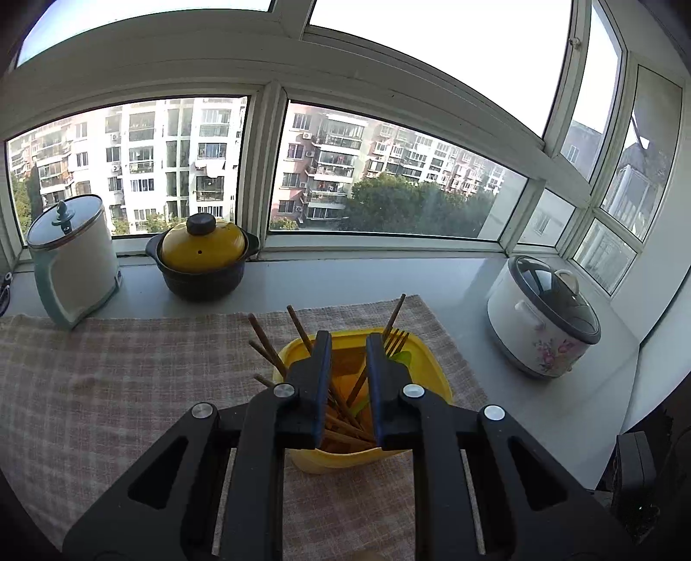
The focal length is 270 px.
Measured in 3D, the distance from the floral rice cooker at (544, 324) to the yellow-lidded clay pot at (202, 263) is 54 cm.
Looking at the yellow-lidded clay pot at (202, 263) and the spot at pixel (225, 418), the camera sits closer to the spot at pixel (225, 418).
The distance from the camera to the floral rice cooker at (544, 324) is 35 cm.
The spot at pixel (497, 300) appears at a camera distance of 50 cm.
The estimated depth of the spot at pixel (532, 222) from the camera is 95 cm.
The z-distance from the camera to the spot at pixel (412, 350) is 24 cm.
For the spot at pixel (392, 293) versus the spot at pixel (368, 83), the deeper object is the spot at pixel (392, 293).
